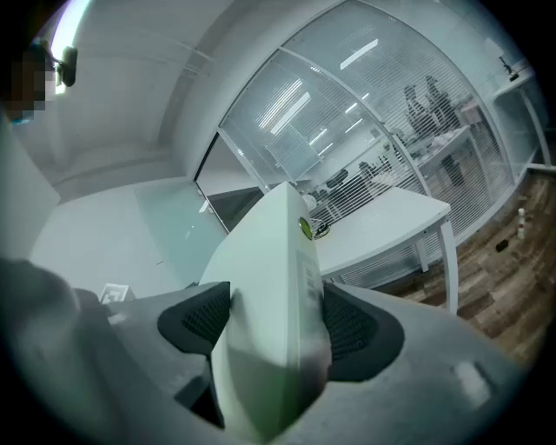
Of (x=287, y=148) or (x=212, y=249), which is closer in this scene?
(x=287, y=148)

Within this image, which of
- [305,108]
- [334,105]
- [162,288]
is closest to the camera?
[334,105]

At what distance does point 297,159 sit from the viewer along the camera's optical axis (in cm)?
101.2

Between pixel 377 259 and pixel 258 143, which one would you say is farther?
pixel 258 143

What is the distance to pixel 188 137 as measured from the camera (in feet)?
5.013

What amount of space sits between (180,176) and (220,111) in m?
1.145

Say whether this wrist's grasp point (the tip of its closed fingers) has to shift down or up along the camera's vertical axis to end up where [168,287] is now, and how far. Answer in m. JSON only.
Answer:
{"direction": "down", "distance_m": 0.595}

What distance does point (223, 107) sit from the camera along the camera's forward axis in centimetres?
113.1

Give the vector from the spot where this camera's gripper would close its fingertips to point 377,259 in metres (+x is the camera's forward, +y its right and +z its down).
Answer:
(0.285, 0.363, 0.085)

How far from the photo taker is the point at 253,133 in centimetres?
110.1

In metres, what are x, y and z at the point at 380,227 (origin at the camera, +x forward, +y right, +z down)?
(0.492, 0.457, 0.029)

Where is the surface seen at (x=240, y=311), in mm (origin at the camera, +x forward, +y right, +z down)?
(83, -27, 66)

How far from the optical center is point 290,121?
0.921m

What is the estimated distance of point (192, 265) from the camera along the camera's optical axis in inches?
49.54

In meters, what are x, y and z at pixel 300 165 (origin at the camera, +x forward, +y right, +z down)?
(1.020, 0.187, -0.450)

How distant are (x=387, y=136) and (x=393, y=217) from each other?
627 millimetres

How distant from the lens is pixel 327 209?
1030mm

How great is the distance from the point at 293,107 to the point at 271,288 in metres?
1.250

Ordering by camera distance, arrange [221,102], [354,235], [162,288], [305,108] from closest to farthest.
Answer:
[354,235], [305,108], [162,288], [221,102]

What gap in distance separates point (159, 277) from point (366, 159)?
6.691 feet

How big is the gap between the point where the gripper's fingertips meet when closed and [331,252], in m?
0.610

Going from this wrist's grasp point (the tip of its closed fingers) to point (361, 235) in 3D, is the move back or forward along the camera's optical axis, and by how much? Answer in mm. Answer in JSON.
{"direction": "forward", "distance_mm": 449}

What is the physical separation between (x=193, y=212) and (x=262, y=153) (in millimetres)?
1183

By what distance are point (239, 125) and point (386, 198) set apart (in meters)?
1.423

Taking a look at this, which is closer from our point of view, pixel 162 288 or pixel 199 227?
pixel 162 288

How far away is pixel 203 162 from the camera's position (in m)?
1.593

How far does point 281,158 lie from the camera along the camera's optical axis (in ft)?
3.507
